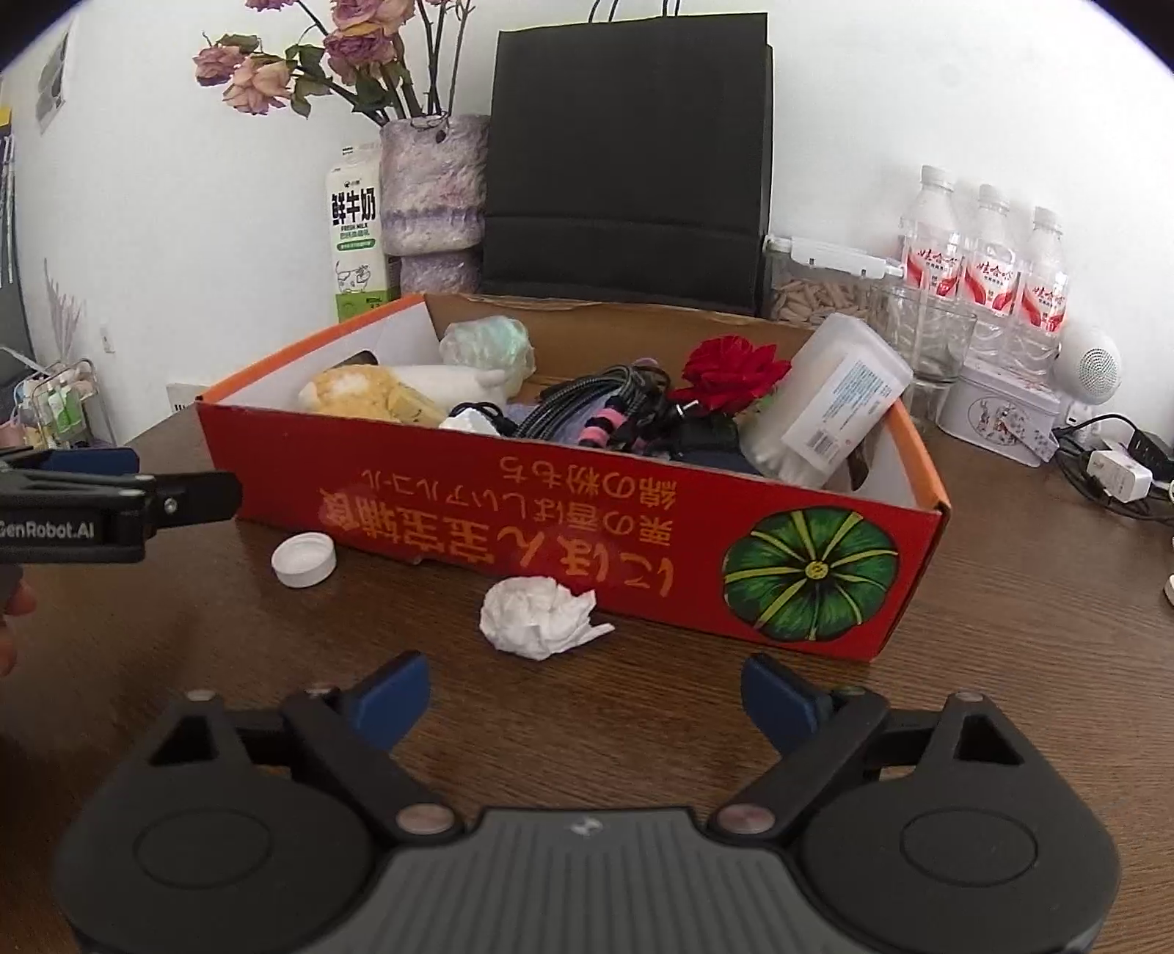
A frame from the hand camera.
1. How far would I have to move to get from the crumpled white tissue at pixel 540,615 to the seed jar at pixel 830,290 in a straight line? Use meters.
0.360 m
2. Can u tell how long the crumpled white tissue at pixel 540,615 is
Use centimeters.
4.3 cm
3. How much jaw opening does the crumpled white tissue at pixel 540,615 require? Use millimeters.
28 mm
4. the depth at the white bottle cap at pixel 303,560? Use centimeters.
21.6 cm
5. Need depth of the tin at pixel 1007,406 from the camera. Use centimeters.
33.6 cm
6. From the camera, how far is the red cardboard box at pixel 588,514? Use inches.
7.2 in
